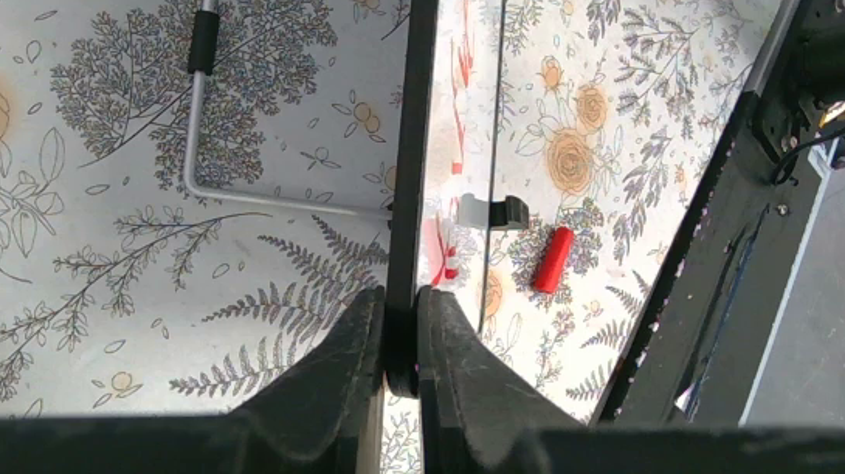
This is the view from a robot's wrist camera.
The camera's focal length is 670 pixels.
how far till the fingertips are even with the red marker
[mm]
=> Approximately 159 mm
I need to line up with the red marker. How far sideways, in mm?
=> 84 mm right
